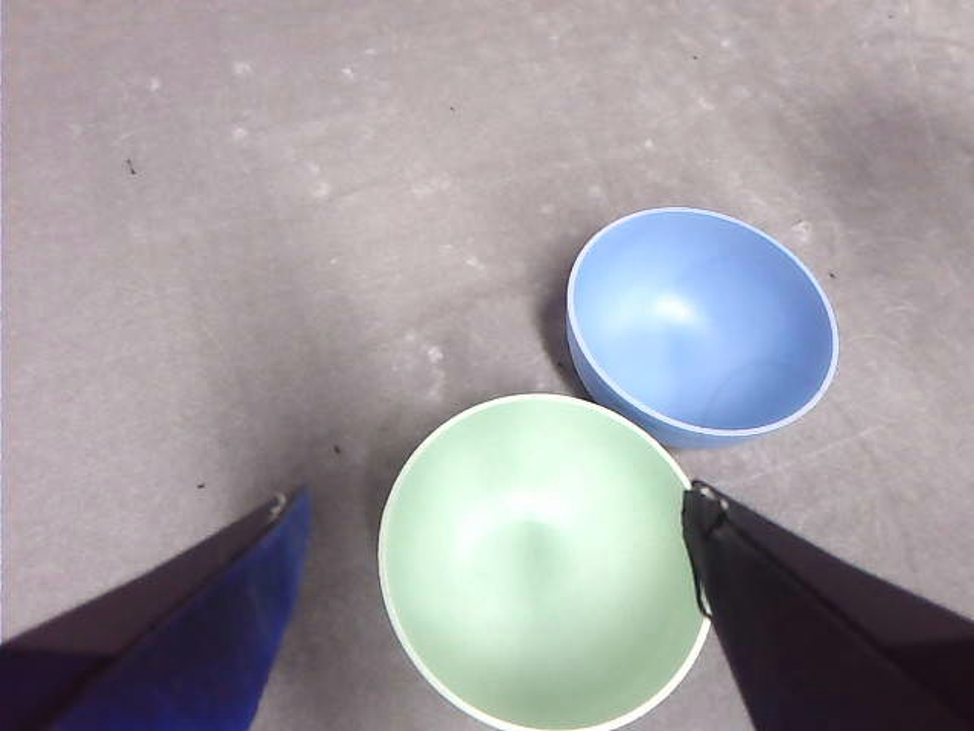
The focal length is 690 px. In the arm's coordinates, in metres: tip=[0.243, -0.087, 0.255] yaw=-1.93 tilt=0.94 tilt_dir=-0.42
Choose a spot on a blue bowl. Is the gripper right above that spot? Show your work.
Blue bowl: pixel (705, 335)
Spot straight below the gripper: (464, 678)
Offset right in the picture ≈ 0.151 m
Offset up in the picture ≈ 0.209 m
Picture right, in the arm's axes = (cos(yaw), sin(yaw)) = (cos(-1.93), sin(-1.93)) = (-0.352, -0.936)
Picture up, in the arm's axes = (-sin(yaw), cos(yaw)) = (0.936, -0.352)
Move = offset right × picture right + offset up × picture up = 0.151 × (-0.352, -0.936) + 0.209 × (0.936, -0.352) = (0.142, -0.215) m
New position = tip + move = (0.243, -0.087) + (0.142, -0.215) = (0.385, -0.302) m
Length of the move = √(0.142² + (-0.215)²) = 0.258 m
Lined up (within 0.02 m)? 0.258 ≥ 0.02, so no
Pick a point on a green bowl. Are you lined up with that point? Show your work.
Green bowl: pixel (536, 574)
Spot straight below the gripper: (464, 678)
Offset right in the picture ≈ 0.038 m
Offset up in the picture ≈ 0.057 m
Picture right, in the arm's axes = (cos(yaw), sin(yaw)) = (cos(-1.93), sin(-1.93)) = (-0.352, -0.936)
Picture up, in the arm's axes = (-sin(yaw), cos(yaw)) = (0.936, -0.352)
Move = offset right × picture right + offset up × picture up = 0.038 × (-0.352, -0.936) + 0.057 × (0.936, -0.352) = (0.040, -0.056) m
New position = tip + move = (0.243, -0.087) + (0.040, -0.056) = (0.283, -0.143) m
Length of the move = √(0.040² + (-0.056)²) = 0.069 m
Lined up (within 0.02 m)? 0.069 ≥ 0.02, so no
